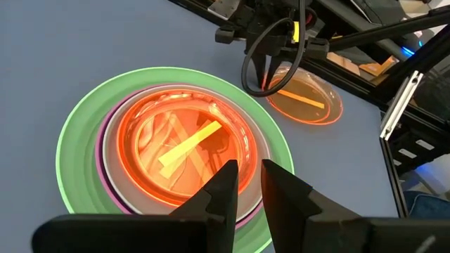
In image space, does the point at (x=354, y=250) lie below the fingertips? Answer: yes
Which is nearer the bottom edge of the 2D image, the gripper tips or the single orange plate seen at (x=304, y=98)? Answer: the gripper tips
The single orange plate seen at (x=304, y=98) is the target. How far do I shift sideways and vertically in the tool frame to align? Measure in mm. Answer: 140 millimeters right, 42 millimeters down
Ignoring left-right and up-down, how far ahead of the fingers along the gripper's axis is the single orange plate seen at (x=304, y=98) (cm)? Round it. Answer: 35 centimeters
